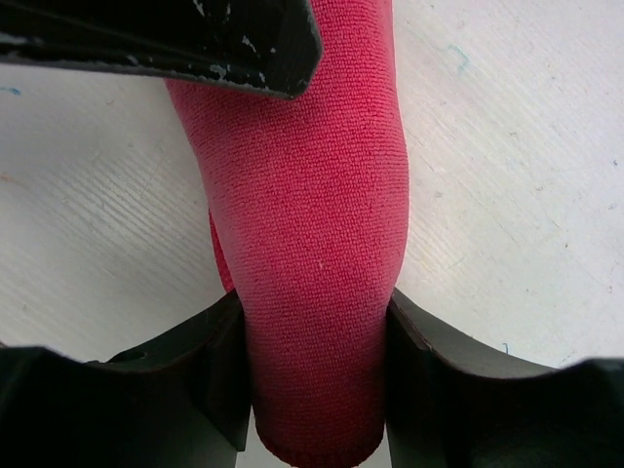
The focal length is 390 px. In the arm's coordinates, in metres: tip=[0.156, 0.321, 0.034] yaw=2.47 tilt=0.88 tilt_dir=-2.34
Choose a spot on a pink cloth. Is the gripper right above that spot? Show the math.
Pink cloth: at (304, 175)
Where the gripper would land: (316, 286)
Offset right in the picture ≈ -0.008 m
Offset up in the picture ≈ 0.034 m
Picture right, in the arm's axes = (cos(yaw), sin(yaw)) = (cos(2.47), sin(2.47)) = (-0.783, 0.622)
Picture up, in the arm's axes = (-sin(yaw), cos(yaw)) = (-0.622, -0.783)
Move = offset right · picture right + offset up · picture up = -0.008 · (-0.783, 0.622) + 0.034 · (-0.622, -0.783) = (-0.015, -0.032) m
Goal = tip + move = (0.156, 0.321) + (-0.015, -0.032) = (0.141, 0.289) m
Distance to move = √((-0.015)² + (-0.032)²) = 0.035 m
Lined up (within 0.02 m)? 0.035 ≥ 0.02, so no
